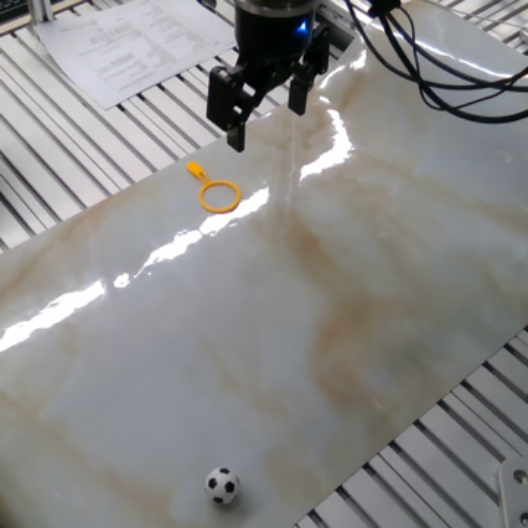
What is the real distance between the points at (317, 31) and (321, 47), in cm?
1.9
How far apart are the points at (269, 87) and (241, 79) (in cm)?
2.9
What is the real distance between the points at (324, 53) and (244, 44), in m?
0.114
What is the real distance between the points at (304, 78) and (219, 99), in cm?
10.6
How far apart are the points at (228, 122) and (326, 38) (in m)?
0.138
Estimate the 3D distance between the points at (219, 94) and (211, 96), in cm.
1.3
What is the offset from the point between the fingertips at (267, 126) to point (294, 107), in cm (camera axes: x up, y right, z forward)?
2.5, 3.0, 1.6
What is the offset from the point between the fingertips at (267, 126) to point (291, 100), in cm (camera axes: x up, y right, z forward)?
3.2, 2.7, 1.3
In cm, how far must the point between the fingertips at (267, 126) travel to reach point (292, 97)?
4.5
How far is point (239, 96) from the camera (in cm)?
68.0
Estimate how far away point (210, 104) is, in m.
0.672
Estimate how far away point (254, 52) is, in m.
0.634
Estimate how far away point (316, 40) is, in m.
0.697
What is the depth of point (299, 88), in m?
0.737
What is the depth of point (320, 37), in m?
0.691
